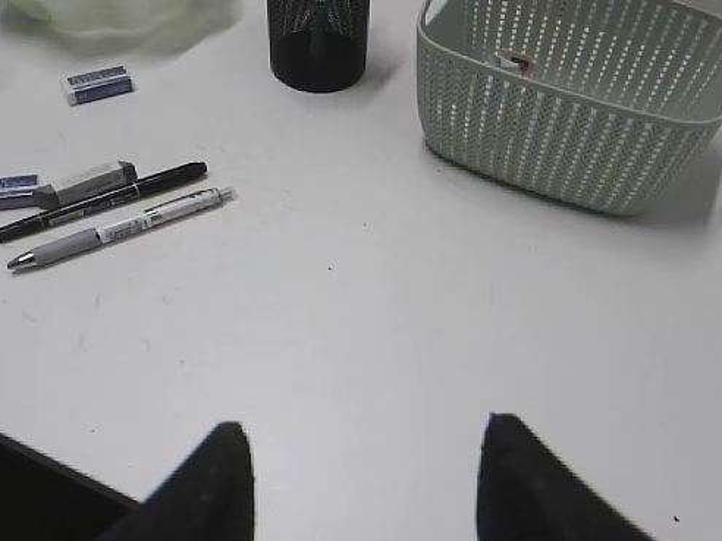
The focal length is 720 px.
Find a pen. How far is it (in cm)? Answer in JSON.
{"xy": [88, 241], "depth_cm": 44.3}
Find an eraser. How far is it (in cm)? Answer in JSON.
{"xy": [91, 87], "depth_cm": 53.4}
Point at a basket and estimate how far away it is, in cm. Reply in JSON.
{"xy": [574, 101], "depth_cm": 43.0}
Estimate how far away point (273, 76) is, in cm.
57.3
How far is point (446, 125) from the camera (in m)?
0.492
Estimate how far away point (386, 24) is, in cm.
63.3
